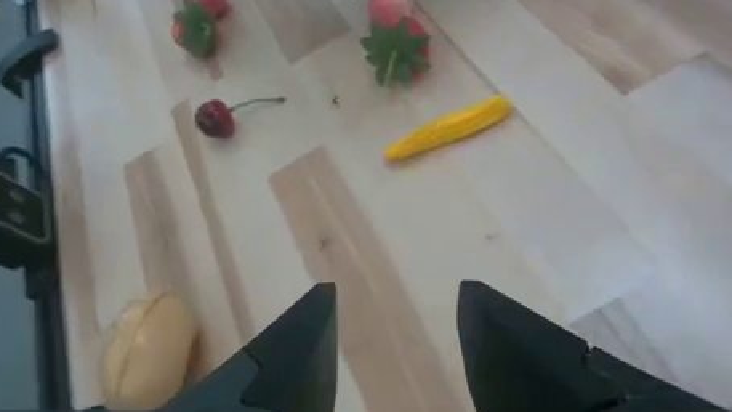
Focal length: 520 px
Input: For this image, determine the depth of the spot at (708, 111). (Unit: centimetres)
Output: 24.0 cm
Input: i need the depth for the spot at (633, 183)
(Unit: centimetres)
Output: 23.4 cm
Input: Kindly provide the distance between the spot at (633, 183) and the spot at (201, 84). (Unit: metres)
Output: 0.276 m
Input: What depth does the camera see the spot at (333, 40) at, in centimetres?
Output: 34.0 cm
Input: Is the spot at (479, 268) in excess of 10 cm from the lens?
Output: Yes
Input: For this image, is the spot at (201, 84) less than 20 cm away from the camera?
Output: No
